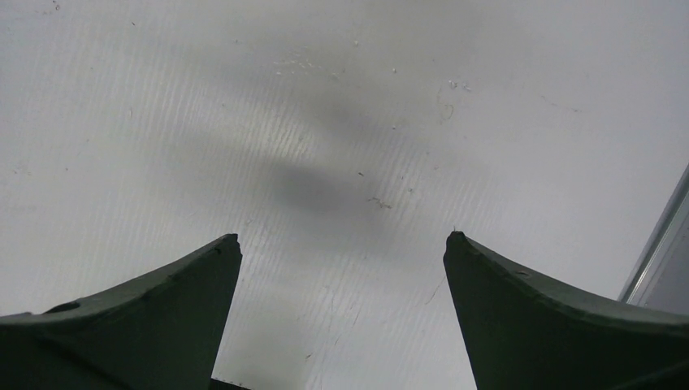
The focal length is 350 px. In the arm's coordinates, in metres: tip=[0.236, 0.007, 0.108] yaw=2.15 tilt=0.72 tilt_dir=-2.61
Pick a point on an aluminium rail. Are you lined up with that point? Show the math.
Aluminium rail: pixel (663, 244)
Where the gripper would land if lowered vertically: (337, 202)
Error right in the picture ~ 0.245 m
Error up in the picture ~ -0.035 m
Picture right, in the arm's axes = (cos(yaw), sin(yaw)) = (cos(2.15), sin(2.15)) = (-0.547, 0.837)
Picture up, in the arm's axes = (-sin(yaw), cos(yaw)) = (-0.837, -0.547)
Move = error right * picture right + error up * picture up = 0.245 * (-0.547, 0.837) + (-0.035) * (-0.837, -0.547) = (-0.105, 0.224) m
New position = tip + move = (0.236, 0.007) + (-0.105, 0.224) = (0.131, 0.231) m
Length of the move = sqrt((-0.105)**2 + 0.224**2) = 0.247 m
Lined up (within 0.02 m)? 0.247 >= 0.02, so no
